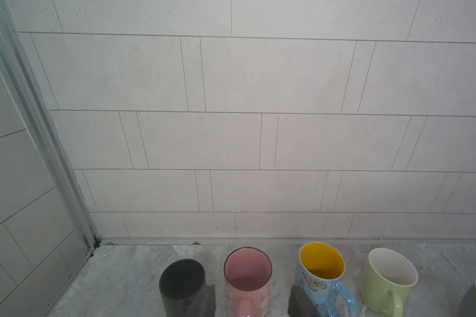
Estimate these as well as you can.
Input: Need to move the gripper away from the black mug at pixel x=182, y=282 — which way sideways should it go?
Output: Right
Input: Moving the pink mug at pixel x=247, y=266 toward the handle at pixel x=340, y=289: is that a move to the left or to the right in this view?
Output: Right
